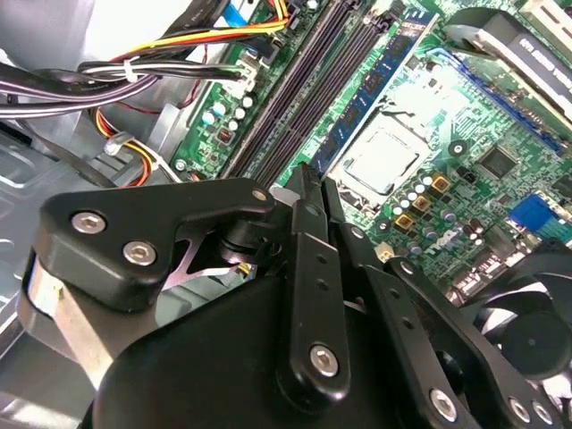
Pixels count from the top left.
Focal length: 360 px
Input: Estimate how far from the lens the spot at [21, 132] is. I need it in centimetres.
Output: 25
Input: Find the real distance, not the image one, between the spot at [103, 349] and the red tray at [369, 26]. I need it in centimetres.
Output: Can't see any red tray
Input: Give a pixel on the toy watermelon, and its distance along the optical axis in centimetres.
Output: Toy watermelon not visible
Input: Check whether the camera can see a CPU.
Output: Yes
